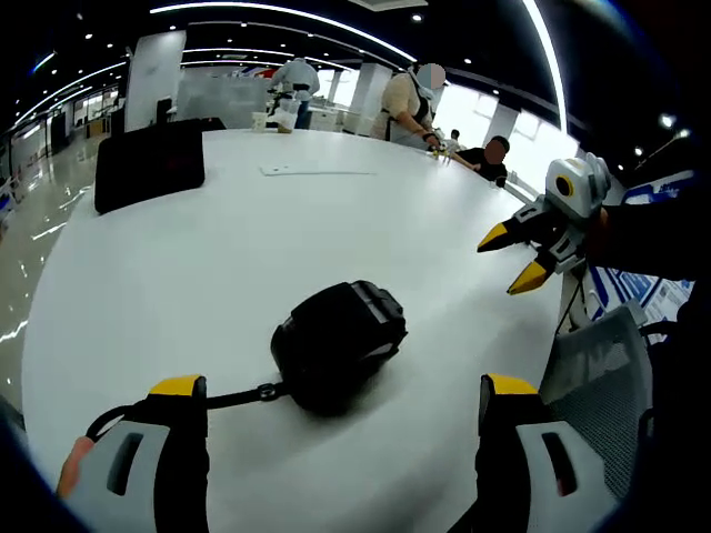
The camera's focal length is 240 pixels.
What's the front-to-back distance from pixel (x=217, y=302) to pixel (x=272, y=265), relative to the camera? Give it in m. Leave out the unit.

0.057

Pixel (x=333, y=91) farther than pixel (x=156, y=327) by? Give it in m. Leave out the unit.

4.774

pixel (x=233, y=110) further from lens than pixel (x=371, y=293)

yes

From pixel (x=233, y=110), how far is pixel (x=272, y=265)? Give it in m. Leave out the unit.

1.026

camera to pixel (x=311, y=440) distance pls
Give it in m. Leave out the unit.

0.135

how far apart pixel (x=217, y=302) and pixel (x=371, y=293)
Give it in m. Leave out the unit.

0.153

